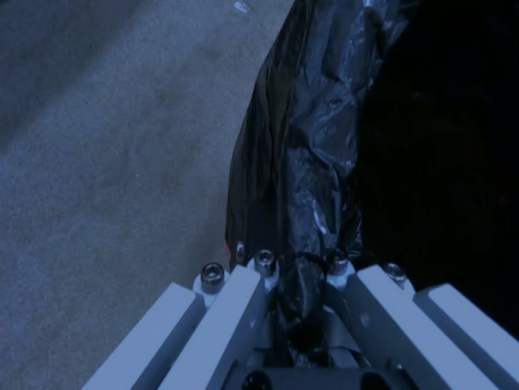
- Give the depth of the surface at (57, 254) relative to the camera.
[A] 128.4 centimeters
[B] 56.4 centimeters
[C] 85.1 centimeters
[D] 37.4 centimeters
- D
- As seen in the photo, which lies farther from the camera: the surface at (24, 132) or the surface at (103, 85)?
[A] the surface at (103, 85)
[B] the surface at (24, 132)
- A
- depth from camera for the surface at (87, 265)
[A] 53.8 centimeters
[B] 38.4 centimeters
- B
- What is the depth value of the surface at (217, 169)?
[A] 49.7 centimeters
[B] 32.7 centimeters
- A
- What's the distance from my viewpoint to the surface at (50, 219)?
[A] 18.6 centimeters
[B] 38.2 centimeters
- B
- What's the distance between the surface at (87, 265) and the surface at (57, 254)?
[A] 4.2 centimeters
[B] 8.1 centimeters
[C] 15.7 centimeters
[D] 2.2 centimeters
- A
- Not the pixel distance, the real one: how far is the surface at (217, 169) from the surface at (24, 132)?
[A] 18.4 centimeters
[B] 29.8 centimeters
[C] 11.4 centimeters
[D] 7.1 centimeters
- B
